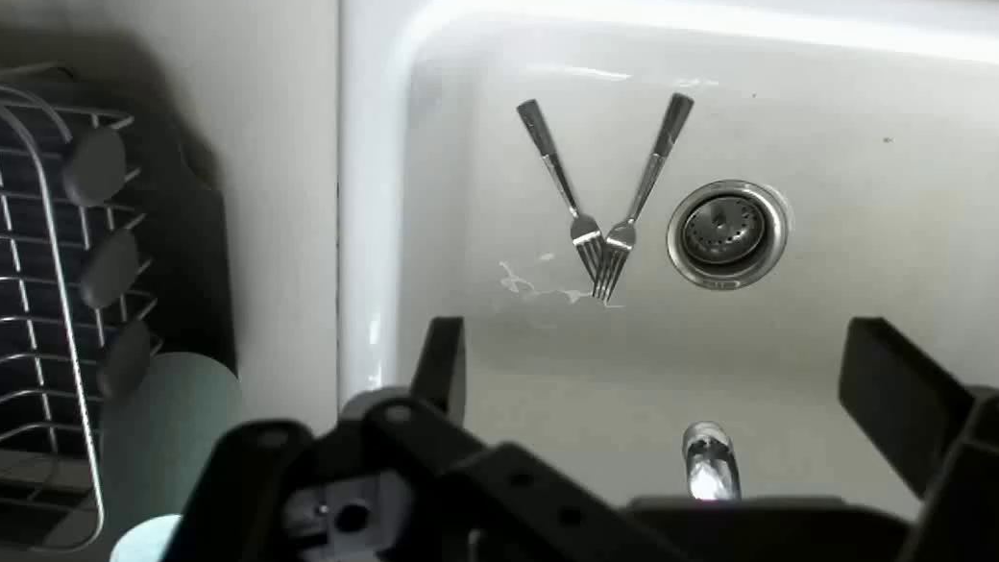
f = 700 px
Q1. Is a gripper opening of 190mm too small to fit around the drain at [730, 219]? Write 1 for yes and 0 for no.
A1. 0

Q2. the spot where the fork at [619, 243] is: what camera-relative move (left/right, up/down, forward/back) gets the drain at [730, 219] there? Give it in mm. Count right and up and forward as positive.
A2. [-83, -18, +38]

